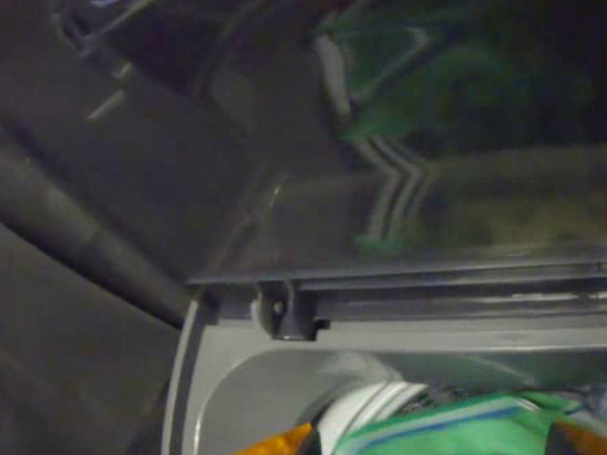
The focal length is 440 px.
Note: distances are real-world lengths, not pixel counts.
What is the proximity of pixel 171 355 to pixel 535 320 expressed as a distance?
3.747 feet

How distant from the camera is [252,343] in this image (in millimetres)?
230

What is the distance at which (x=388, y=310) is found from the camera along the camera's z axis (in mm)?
200

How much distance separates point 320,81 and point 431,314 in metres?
0.125

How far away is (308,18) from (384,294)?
0.143 meters

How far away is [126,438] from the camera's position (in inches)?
39.51

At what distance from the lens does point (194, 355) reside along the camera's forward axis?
0.807 ft

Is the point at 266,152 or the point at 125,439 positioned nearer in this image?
the point at 266,152

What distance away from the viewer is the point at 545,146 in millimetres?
124

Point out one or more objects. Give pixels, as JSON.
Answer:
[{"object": "raised lid", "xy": [493, 42]}]

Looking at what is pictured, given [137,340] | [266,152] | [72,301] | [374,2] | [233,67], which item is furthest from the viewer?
[137,340]

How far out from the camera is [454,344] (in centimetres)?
17.2

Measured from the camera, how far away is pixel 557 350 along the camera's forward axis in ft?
0.474

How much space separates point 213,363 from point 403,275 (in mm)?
127

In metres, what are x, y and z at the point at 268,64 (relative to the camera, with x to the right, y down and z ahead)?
(-0.015, -0.061, 0.134)

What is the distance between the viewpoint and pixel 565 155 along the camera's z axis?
0.123 meters

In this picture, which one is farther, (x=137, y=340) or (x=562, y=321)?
(x=137, y=340)

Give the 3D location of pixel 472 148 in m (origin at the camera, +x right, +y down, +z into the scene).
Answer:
(0.055, -0.032, 0.137)
